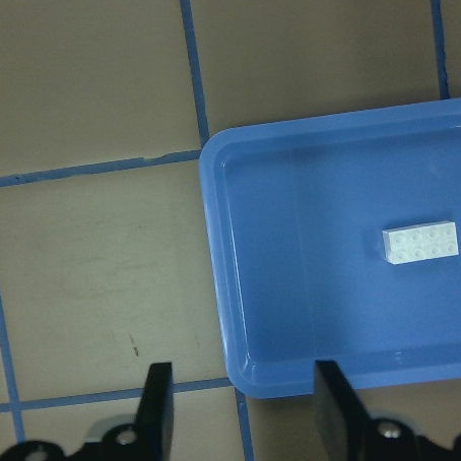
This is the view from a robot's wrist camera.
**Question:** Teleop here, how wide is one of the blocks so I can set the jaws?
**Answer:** Approx. 33 mm

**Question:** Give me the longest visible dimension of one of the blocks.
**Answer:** Approx. 68 mm

